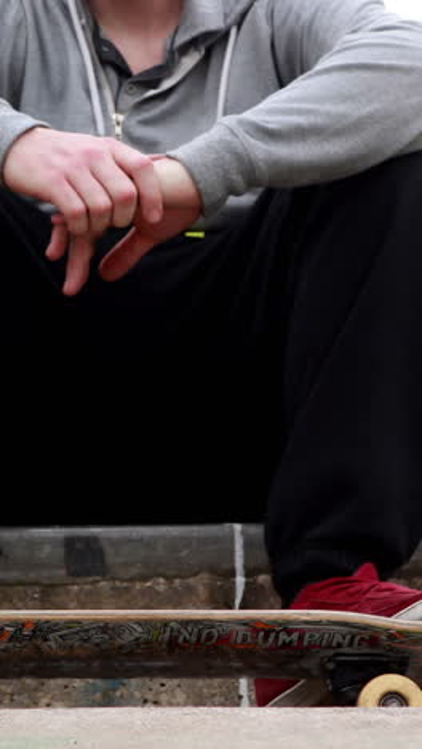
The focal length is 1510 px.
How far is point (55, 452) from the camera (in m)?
1.60
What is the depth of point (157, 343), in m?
1.55
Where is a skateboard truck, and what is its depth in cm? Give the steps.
Pixel: (360, 672)
Edges: (328, 684), (408, 656)
Size in the image = sqrt((408 - 328)^2 + (684 - 656)^2) = 85 px
Real size: about 6.8 cm
Distance from the camera = focal length * real size / size in the image = 1510 * 6.8 / 85 = 120.8 cm
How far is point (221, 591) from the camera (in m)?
1.64
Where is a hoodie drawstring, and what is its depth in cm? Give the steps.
Pixel: (226, 71)
Edges: (218, 119), (234, 26)
Size in the image = sqrt((234 - 218)^2 + (119 - 26)^2) = 94 px
Real size: about 10.4 cm
Distance from the camera = focal length * real size / size in the image = 1510 * 10.4 / 94 = 167.1 cm
